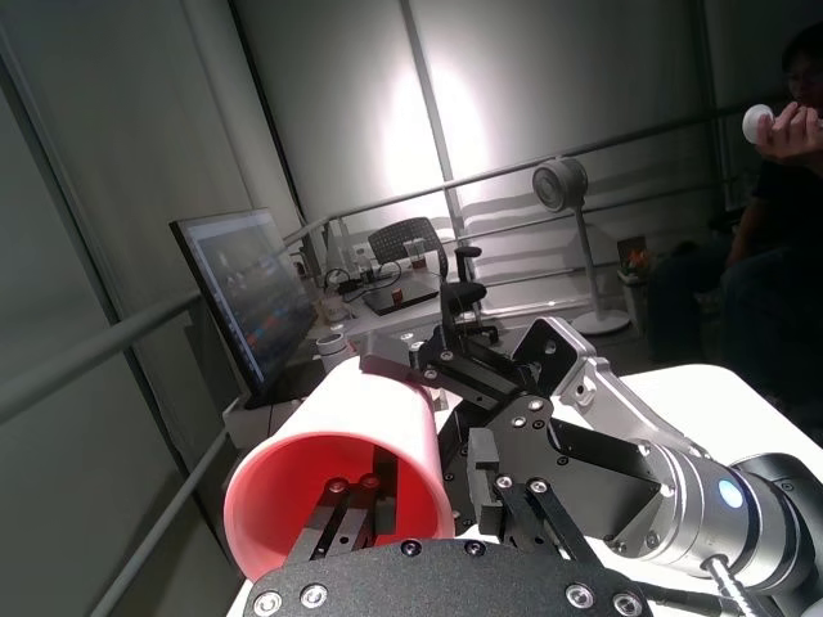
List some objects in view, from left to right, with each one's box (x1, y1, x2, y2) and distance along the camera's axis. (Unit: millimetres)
- black computer monitor: [170, 210, 316, 398]; 1123 mm
- clear plastic bottle: [355, 248, 374, 284]; 2326 mm
- black laptop: [364, 280, 439, 316]; 1815 mm
- black office chair: [441, 247, 499, 344]; 3058 mm
- white pedestal fan: [532, 158, 630, 335]; 2614 mm

